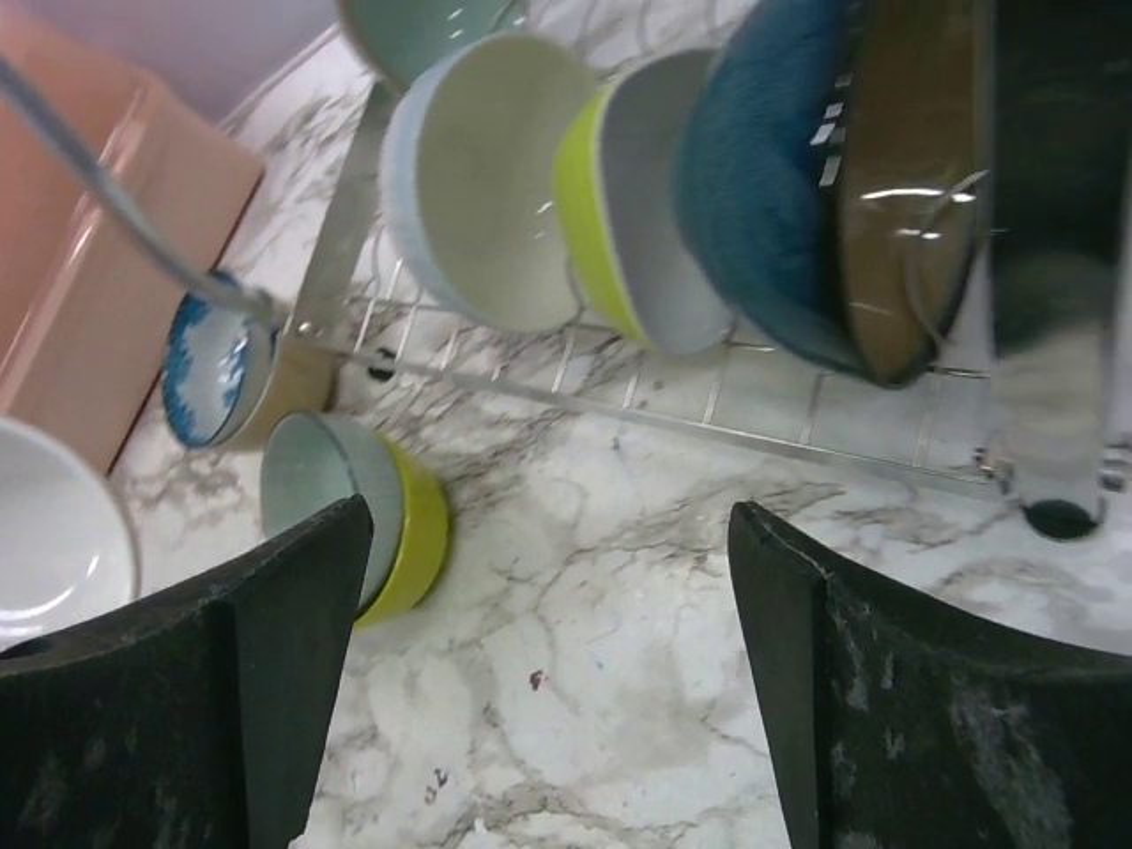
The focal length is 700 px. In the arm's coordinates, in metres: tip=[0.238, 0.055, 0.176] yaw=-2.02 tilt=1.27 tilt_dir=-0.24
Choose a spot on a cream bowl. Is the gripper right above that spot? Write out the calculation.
Cream bowl: pixel (478, 128)
Going straight down, the gripper lands at: (798, 588)
Gap right in the picture ≈ -0.063 m
Gap up in the picture ≈ 0.170 m
Picture right, in the arm's axes = (cos(yaw), sin(yaw)) = (cos(-2.02), sin(-2.02)) = (-0.434, -0.901)
Picture up, in the arm's axes = (-sin(yaw), cos(yaw)) = (0.901, -0.434)
Move = gap right × picture right + gap up × picture up = -0.063 × (-0.434, -0.901) + 0.170 × (0.901, -0.434) = (0.181, -0.017) m
Target = tip + move = (0.238, 0.055) + (0.181, -0.017) = (0.419, 0.038) m
Length of the move = √(0.181² + (-0.017)²) = 0.182 m
Lined up (within 0.02 m)? 0.182 ≥ 0.02, so no
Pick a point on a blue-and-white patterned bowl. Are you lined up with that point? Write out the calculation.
Blue-and-white patterned bowl: pixel (218, 352)
Going straight down, the gripper lands at: (798, 588)
Gap right in the picture ≈ -0.375 m
Gap up in the picture ≈ 0.189 m
Picture right, in the arm's axes = (cos(yaw), sin(yaw)) = (cos(-2.02), sin(-2.02)) = (-0.434, -0.901)
Picture up, in the arm's axes = (-sin(yaw), cos(yaw)) = (0.901, -0.434)
Move = gap right × picture right + gap up × picture up = -0.375 × (-0.434, -0.901) + 0.189 × (0.901, -0.434) = (0.333, 0.256) m
Target = tip + move = (0.238, 0.055) + (0.333, 0.256) = (0.571, 0.311) m
Length of the move = √(0.333² + 0.256²) = 0.420 m
Lined up (within 0.02 m)? 0.420 ≥ 0.02, so no
